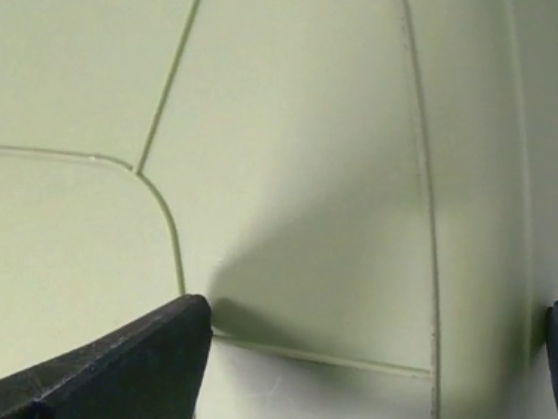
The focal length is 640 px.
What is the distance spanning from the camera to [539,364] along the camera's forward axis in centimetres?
13.1

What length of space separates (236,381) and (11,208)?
0.078 meters

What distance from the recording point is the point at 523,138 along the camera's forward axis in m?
0.123

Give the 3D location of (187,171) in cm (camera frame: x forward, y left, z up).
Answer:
(15.4, 2.0, 0.9)

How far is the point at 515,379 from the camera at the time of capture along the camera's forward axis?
12.6 centimetres

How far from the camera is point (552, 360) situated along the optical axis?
131 mm

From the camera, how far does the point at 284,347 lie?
0.485 ft

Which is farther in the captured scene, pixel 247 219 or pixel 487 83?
pixel 247 219

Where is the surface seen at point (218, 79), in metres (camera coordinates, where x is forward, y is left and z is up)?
(0.145, 0.012, 0.028)

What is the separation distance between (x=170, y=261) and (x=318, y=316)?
0.134 ft

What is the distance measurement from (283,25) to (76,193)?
0.237 feet

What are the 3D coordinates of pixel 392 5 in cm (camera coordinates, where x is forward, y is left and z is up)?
(12.1, -2.2, 3.9)

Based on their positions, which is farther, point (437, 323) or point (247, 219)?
point (247, 219)

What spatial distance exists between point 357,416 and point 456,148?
0.208 feet

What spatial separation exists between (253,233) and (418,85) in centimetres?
5.0

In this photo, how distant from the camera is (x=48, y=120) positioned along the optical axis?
174 mm

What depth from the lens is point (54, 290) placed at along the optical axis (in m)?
0.184

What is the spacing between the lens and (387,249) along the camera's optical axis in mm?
130

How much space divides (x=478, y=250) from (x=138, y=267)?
8.6 centimetres

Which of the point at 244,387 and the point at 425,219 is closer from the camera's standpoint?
the point at 425,219

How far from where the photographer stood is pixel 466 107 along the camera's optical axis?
0.118m
